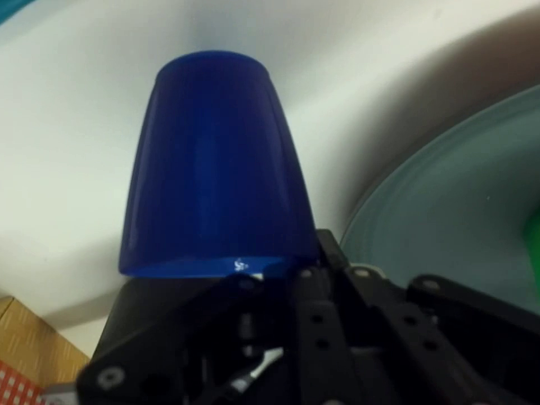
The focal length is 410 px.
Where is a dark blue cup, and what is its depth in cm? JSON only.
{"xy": [217, 169], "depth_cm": 13.7}
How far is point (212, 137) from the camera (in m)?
0.143
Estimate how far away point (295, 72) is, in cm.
20.7
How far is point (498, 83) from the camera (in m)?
0.204
